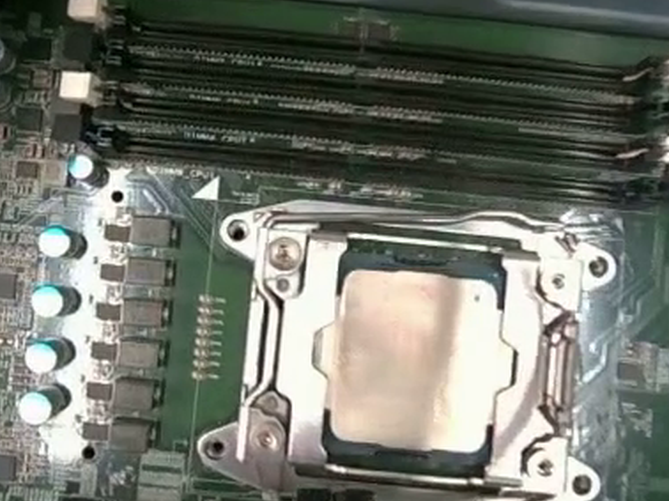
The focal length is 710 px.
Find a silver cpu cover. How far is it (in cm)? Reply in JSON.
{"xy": [404, 358], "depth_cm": 17.3}
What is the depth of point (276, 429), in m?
0.173
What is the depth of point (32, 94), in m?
0.183
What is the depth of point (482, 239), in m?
0.180
